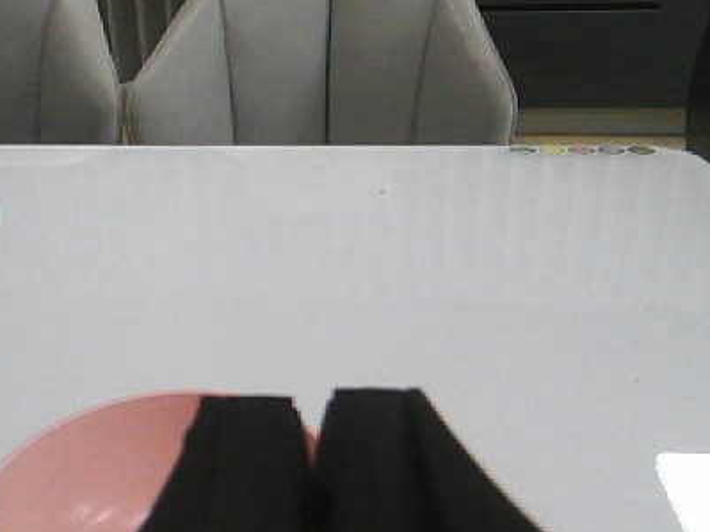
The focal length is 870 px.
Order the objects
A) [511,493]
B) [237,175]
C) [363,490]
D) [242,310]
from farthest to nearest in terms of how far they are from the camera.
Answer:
[237,175] → [242,310] → [511,493] → [363,490]

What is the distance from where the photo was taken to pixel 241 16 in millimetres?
1119

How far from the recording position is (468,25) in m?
1.066

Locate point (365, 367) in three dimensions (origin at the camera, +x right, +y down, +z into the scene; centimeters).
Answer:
(0.6, 5.8, 50.8)

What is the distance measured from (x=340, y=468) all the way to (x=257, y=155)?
0.779 m

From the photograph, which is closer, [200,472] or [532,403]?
[200,472]

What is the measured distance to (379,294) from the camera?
59.1 cm

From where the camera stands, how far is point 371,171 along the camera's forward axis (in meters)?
0.813

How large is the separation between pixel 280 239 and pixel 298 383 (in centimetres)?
20.1

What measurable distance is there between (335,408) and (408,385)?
39.1 cm

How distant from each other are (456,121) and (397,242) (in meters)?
0.437

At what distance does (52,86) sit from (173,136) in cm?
17.5

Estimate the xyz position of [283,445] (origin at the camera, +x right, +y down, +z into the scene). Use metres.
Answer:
(-0.008, 0.020, 0.098)

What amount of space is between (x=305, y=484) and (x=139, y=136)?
1026 mm

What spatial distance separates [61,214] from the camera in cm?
71.4

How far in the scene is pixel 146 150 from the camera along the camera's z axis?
2.860 feet

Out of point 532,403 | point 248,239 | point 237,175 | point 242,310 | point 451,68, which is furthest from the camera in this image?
point 451,68

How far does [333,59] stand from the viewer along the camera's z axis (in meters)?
1.147

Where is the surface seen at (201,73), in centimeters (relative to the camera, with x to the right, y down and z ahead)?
(-19.6, -24.6, 110.0)

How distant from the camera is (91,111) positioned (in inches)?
41.76

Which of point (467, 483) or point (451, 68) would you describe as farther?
point (451, 68)

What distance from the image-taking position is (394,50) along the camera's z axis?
1111 millimetres
